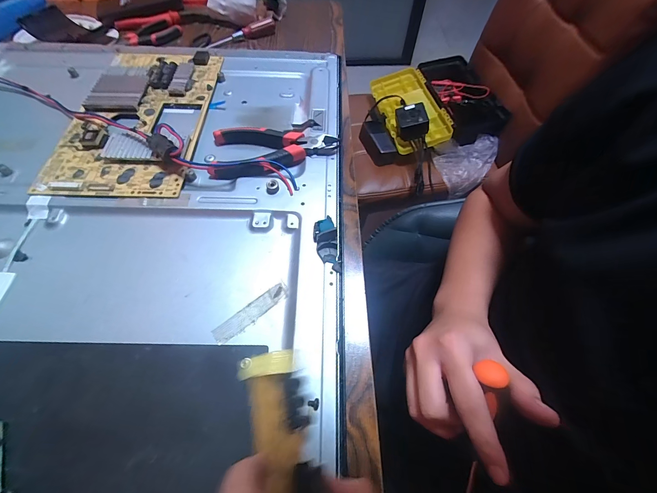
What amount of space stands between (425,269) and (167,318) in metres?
0.40

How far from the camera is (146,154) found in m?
0.33

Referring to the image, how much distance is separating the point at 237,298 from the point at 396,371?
0.32 m

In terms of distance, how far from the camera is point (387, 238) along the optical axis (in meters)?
0.60

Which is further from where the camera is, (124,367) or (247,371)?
(124,367)

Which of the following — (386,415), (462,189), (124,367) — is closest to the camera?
(124,367)

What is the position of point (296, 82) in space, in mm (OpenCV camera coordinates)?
(-48, -244, 425)

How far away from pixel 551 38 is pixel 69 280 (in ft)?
2.86

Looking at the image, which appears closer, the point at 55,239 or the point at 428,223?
the point at 55,239

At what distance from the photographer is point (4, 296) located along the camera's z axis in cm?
27.5

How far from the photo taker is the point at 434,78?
0.81m

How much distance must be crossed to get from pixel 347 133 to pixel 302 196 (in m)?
0.15

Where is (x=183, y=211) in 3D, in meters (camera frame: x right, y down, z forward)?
(-0.161, -0.039, 0.317)

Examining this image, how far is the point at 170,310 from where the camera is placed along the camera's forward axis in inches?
10.74

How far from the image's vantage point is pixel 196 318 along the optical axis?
10.61 inches

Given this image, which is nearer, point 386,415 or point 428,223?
point 386,415

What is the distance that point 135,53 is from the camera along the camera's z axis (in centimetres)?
44.8

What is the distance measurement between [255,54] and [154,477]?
1.726 ft

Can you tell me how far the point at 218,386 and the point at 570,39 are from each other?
2.632 feet

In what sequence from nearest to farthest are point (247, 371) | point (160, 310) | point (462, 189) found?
point (247, 371) < point (160, 310) < point (462, 189)

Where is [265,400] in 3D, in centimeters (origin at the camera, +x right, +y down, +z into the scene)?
(-4.5, 11.1, 20.5)

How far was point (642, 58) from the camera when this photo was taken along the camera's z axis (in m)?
0.19

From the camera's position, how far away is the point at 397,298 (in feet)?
1.60
